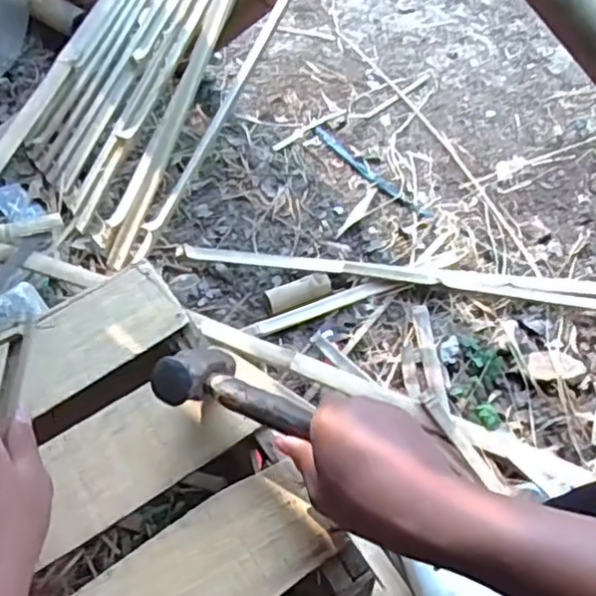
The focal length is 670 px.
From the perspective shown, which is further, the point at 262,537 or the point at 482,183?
the point at 482,183

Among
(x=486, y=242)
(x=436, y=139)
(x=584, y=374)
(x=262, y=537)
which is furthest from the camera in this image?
(x=436, y=139)

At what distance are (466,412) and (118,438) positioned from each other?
0.52 meters

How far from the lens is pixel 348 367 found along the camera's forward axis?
0.94m

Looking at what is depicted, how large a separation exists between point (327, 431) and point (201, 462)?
15.7 cm

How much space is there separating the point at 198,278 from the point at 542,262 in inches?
21.26

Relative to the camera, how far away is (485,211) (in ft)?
3.63

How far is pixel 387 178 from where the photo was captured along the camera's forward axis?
114.6 centimetres

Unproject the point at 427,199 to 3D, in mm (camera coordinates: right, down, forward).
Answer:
(218, -166, 1127)

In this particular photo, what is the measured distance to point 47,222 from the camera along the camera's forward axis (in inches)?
40.02

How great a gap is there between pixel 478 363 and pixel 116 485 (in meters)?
0.59

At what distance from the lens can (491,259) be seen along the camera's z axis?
3.440ft

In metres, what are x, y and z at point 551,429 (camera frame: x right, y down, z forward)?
(0.346, 0.179, 0.915)

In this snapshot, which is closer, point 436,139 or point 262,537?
point 262,537

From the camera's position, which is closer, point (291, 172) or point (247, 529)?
point (247, 529)

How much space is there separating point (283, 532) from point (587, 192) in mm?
870

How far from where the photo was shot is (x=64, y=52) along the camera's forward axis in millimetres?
1177

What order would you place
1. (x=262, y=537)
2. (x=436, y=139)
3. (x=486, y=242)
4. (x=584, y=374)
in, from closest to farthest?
(x=262, y=537), (x=584, y=374), (x=486, y=242), (x=436, y=139)

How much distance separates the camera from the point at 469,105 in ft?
4.12

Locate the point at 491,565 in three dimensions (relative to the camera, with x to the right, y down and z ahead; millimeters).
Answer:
(103, 142, 356)

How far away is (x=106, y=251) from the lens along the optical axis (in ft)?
3.33

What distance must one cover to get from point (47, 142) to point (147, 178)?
0.33 m

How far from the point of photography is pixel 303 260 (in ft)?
3.45
